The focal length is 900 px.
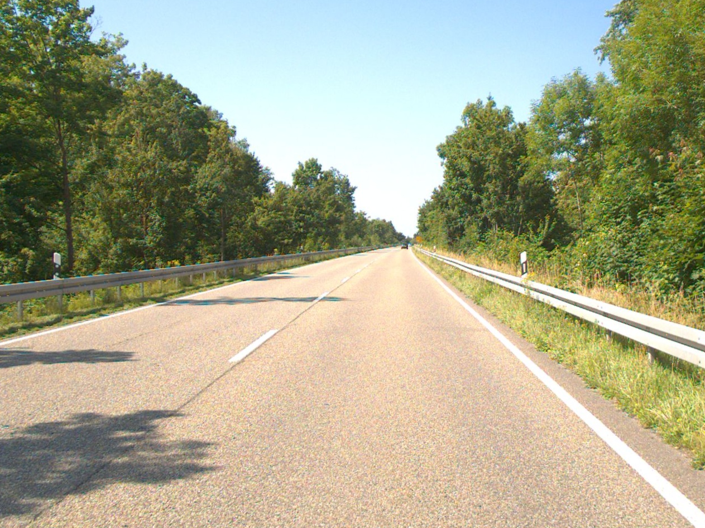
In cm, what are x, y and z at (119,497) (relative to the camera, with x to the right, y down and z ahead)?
(-139, 134, 556)

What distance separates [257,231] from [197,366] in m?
60.1

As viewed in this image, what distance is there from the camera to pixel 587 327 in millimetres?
13307

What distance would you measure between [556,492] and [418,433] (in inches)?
76.5

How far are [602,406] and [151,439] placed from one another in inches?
163

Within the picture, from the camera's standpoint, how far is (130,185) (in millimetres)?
45904

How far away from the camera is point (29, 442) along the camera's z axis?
7.13 meters

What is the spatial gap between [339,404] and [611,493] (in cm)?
354

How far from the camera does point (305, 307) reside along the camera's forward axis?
2166cm

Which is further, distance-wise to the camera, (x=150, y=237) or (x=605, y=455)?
(x=150, y=237)

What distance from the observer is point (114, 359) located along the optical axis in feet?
39.9

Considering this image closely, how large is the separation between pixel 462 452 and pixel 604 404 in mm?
2463

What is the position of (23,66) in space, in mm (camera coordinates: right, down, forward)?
(-13305, -7668, 37358)

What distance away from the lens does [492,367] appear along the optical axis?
36.8 feet

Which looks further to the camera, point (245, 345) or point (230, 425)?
point (245, 345)

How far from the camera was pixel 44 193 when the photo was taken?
114 feet

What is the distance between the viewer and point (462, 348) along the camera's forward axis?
43.8ft

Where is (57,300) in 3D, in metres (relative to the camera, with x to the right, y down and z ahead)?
(-6.05, 0.72, 19.07)

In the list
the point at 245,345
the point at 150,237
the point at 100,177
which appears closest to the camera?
the point at 245,345

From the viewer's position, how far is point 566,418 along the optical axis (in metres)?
7.93

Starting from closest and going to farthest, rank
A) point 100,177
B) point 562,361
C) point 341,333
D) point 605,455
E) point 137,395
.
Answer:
1. point 605,455
2. point 137,395
3. point 562,361
4. point 341,333
5. point 100,177

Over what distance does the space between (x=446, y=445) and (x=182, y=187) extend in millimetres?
40226
